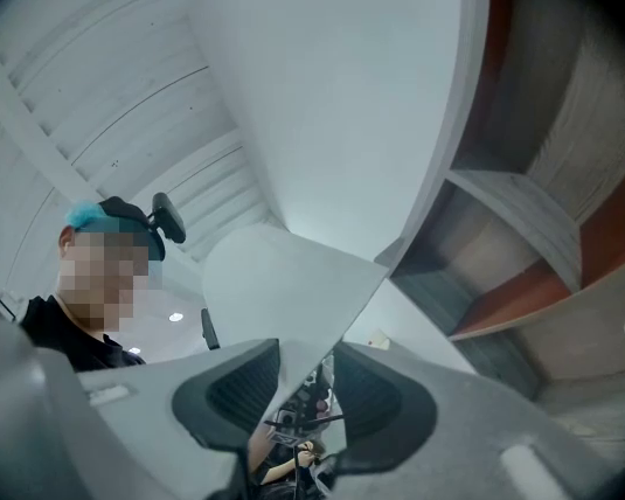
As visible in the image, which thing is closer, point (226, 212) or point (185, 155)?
point (185, 155)

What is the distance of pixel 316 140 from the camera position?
594 millimetres

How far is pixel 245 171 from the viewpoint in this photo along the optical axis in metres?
1.63

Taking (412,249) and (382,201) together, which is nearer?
(412,249)

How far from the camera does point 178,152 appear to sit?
1.09 metres

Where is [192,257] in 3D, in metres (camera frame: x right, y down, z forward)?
(-1.447, 0.083, 1.885)

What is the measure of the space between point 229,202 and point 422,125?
6.142 ft

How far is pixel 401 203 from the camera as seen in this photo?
1.483ft

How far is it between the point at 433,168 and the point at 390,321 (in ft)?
2.99

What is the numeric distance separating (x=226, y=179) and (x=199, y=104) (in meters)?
0.71

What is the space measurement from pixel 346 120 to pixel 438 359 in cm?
109.0

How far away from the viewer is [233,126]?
116.0 centimetres

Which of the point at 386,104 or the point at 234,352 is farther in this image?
the point at 386,104

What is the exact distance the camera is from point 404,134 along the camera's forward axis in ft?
1.04

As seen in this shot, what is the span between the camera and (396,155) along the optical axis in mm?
372

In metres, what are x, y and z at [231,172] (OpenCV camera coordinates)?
(-0.771, -0.755, 1.548)

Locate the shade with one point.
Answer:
(283, 286)

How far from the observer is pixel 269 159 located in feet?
3.63
